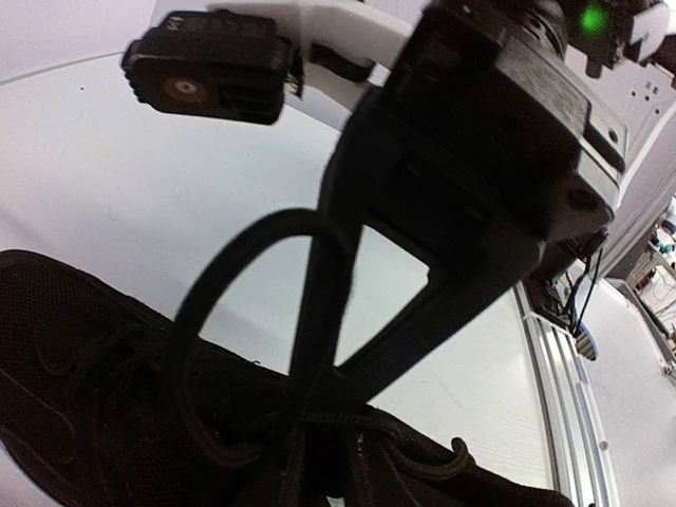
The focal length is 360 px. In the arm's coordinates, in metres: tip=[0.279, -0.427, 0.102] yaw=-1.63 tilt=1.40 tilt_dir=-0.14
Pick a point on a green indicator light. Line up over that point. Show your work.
Green indicator light: pixel (595, 18)
Going straight down, the gripper lands at: (330, 429)
Offset right in the picture ≈ 0.066 m
Offset up in the picture ≈ 0.108 m
Picture right, in the arm's axes = (cos(yaw), sin(yaw)) = (cos(-1.63), sin(-1.63)) = (-0.059, -0.998)
Picture up, in the arm's axes = (-sin(yaw), cos(yaw)) = (0.998, -0.059)
Move = offset right · picture right + offset up · picture up = 0.066 · (-0.059, -0.998) + 0.108 · (0.998, -0.059) = (0.104, -0.072) m
Goal = tip + move = (0.279, -0.427) + (0.104, -0.072) = (0.383, -0.499) m
Distance to move = √(0.104² + (-0.072)²) = 0.126 m
Lined up before the move (within 0.02 m)? 0.126 ≥ 0.02, so no
